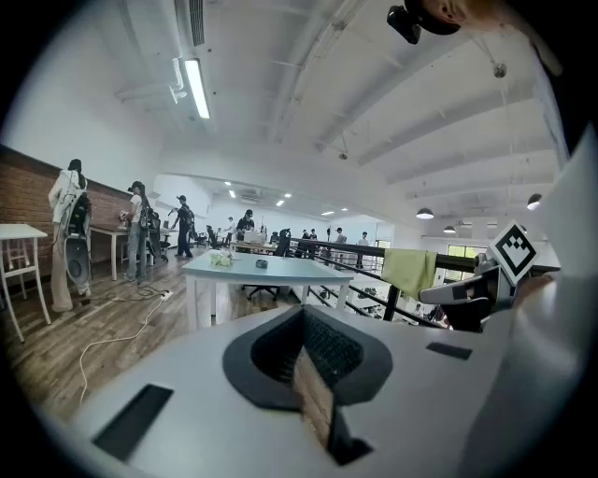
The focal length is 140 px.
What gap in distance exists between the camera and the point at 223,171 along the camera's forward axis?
9.485 ft

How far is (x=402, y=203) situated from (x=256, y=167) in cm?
558.9

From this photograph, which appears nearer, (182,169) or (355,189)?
(182,169)

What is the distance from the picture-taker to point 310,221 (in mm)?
6118

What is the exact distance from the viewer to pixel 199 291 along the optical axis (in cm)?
175.9

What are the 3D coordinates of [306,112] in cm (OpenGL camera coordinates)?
(13.0, 261.6, -237.9)

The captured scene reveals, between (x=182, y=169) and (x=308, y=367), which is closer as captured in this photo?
(x=308, y=367)

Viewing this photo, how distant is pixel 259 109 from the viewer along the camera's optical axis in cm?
222.6

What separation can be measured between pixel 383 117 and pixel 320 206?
12.742ft

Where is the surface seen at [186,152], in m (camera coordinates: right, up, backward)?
(-2.723, 2.041, -2.542)

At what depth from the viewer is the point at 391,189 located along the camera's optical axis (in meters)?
4.722

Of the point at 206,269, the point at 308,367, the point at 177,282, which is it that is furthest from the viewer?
the point at 177,282

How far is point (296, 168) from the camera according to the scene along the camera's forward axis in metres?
3.478

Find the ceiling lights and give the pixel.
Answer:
[196,89]

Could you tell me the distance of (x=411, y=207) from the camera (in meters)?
5.255

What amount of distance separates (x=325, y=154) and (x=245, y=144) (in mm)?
2229

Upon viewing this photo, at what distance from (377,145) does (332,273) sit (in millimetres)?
3837

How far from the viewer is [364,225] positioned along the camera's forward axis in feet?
17.758
